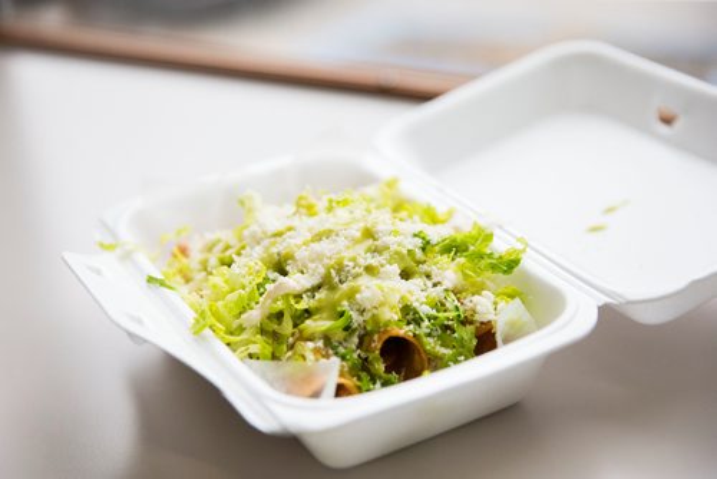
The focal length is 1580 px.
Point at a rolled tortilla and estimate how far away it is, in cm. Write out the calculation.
Location: (400, 353)
Edge pixels: (379, 333), (422, 373)
Size in the image = √((422 - 379)² + (373 - 333)²) = 59 px
Actual size ≈ 2.5 cm
Distance from the camera = focal length × actual size / size in the image = 1580 × 2.5 / 59 = 66.9 cm
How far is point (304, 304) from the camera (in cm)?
67.1
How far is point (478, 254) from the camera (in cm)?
70.5
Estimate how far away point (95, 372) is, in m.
0.757
